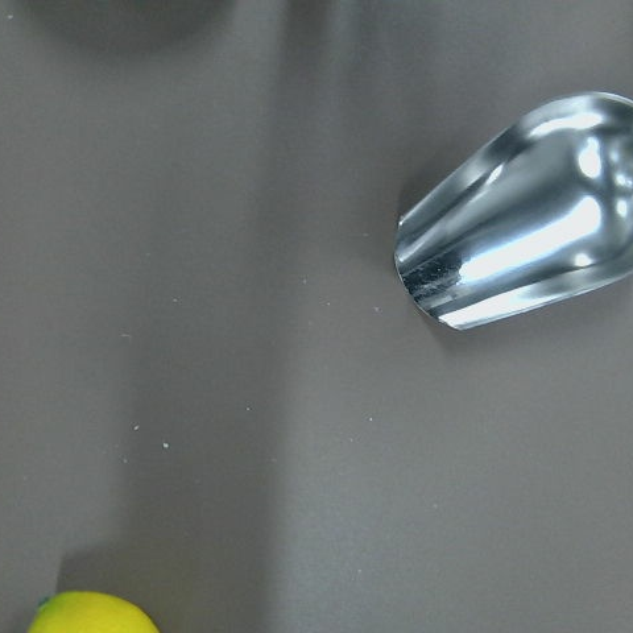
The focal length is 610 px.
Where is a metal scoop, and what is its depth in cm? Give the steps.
Pixel: (565, 205)
Edge pixels: (556, 100), (616, 280)
Size in pixels = sqrt((616 - 556)^2 + (280 - 100)^2) = 190 px
Real size: about 9.6 cm
Depth = focal length * real size / size in pixels = 610 * 9.6 / 190 = 30.8 cm
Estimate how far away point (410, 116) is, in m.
0.344
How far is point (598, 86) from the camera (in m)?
0.343
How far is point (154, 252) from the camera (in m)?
0.347
